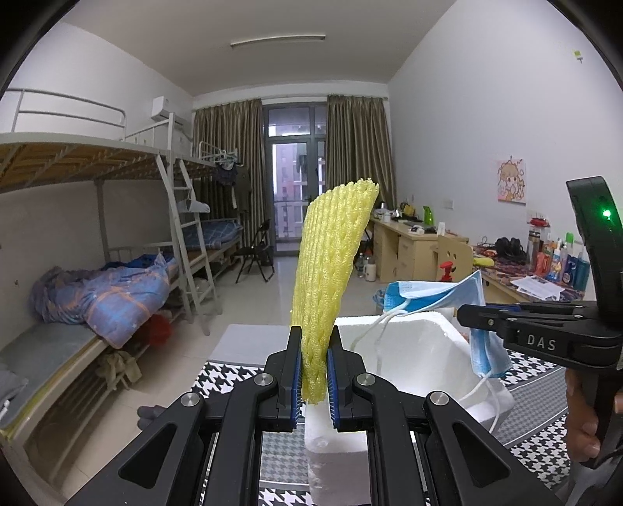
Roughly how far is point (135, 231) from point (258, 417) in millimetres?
3030

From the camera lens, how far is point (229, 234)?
3.201 metres

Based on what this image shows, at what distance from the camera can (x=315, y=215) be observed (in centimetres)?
12.5

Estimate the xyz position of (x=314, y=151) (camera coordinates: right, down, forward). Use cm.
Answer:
(0.4, -194.9, 359.0)

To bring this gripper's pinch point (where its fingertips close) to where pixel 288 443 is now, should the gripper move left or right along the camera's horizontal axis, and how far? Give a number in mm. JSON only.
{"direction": "left", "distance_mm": 34}

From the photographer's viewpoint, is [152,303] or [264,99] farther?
[264,99]

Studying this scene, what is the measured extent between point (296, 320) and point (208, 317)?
2.228 metres

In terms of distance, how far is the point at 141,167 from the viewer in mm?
1639

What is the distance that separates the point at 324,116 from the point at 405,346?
13.466 feet

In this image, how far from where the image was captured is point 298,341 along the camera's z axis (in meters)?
0.097

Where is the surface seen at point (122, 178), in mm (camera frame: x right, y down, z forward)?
(-2067, -1001, 1827)

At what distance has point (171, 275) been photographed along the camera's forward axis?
166.4 centimetres

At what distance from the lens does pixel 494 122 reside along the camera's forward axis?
1.113m

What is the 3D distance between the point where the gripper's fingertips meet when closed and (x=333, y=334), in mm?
26

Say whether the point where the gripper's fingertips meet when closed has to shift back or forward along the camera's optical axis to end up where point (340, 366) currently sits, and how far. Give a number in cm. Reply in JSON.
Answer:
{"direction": "back", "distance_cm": 4.6}

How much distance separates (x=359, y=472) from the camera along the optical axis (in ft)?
0.441

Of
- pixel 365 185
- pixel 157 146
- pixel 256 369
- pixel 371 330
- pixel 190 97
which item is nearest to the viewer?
pixel 365 185

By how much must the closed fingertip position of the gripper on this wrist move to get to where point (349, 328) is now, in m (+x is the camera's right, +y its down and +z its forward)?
(0.041, 0.032, 0.142)

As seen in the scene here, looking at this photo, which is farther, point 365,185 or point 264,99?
point 264,99

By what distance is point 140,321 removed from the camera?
1009 mm

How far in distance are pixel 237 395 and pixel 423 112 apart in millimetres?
3141

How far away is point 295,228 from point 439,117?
2.808 meters

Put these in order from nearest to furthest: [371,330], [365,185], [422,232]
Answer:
[365,185] → [371,330] → [422,232]

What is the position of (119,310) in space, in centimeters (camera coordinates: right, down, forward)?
(-98.1, 19.9, 90.3)

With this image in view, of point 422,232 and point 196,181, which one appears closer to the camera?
point 422,232

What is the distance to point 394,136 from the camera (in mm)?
3255

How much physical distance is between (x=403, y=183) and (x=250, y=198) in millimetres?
2352
